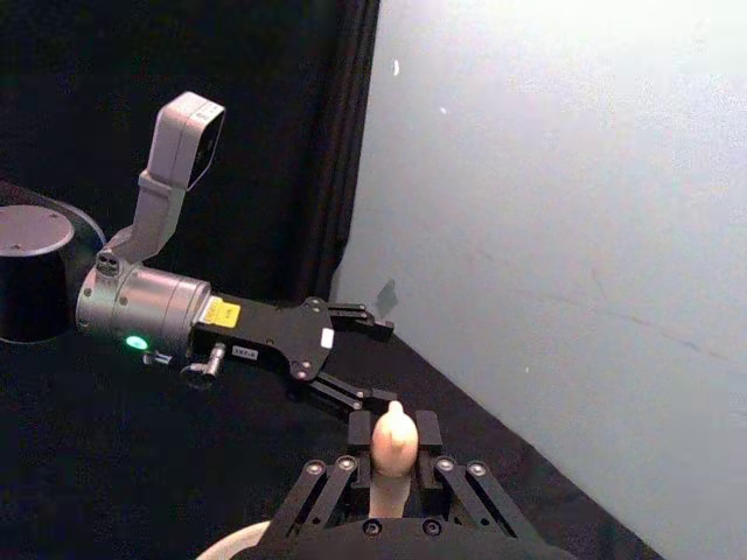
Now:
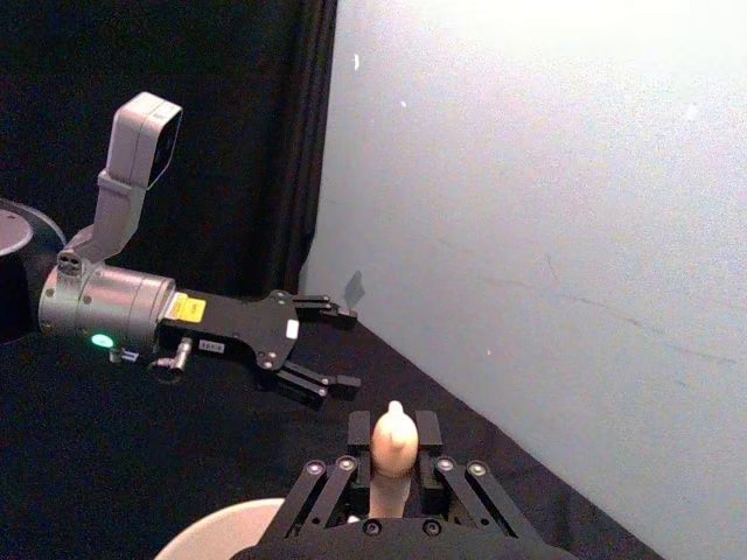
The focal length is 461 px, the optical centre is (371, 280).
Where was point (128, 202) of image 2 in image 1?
[168, 203]
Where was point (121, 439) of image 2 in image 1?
[151, 441]
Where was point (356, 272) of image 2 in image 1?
[390, 280]
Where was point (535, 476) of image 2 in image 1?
[574, 504]
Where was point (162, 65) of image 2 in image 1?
[204, 69]
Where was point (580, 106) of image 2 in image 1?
[636, 115]
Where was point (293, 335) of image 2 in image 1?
[328, 344]
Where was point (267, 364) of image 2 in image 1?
[301, 374]
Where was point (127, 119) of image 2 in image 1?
[170, 118]
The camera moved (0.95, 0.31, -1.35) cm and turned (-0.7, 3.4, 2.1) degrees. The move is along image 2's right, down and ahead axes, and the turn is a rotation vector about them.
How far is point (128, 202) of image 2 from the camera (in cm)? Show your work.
In image 1: (168, 203)
Lens distortion: small
Corrected for the turn = (168, 203) rotated by (0.7, -3.4, -2.1) degrees = (131, 203)
Parallax in x = 131 − 128 = 3 px, too small to triangulate
Estimated depth ≈ 26.9 cm
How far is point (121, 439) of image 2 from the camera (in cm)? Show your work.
In image 1: (151, 441)
Lens distortion: small
Corrected for the turn = (151, 441) rotated by (0.7, -3.4, -2.1) degrees = (124, 448)
Parallax in y = 448 − 439 = 9 px, too small to triangulate
Estimated depth ≈ 39.9 cm
